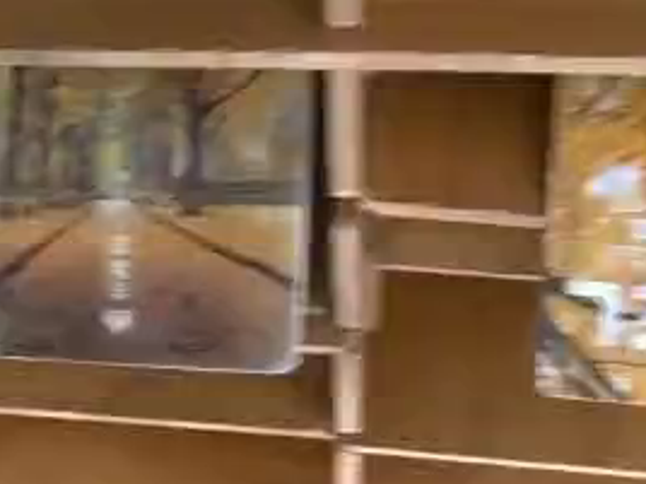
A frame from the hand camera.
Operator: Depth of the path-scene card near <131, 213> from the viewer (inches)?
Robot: 6 inches.
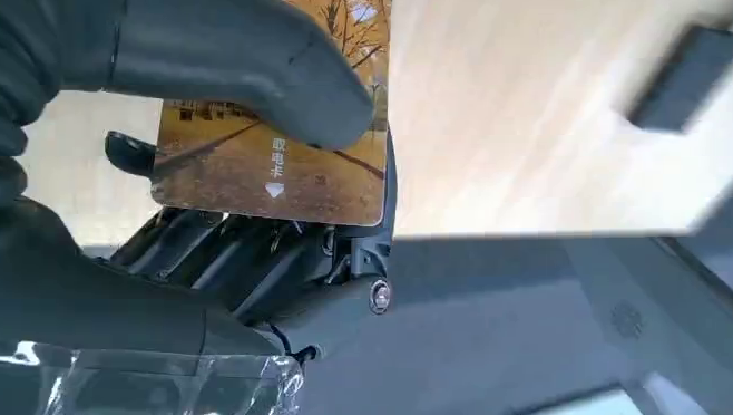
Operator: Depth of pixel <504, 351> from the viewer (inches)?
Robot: 90 inches.
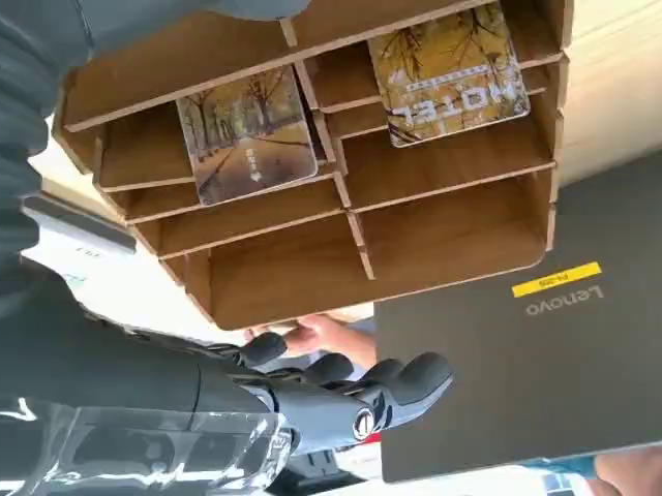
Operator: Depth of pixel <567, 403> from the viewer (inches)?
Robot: 13 inches.
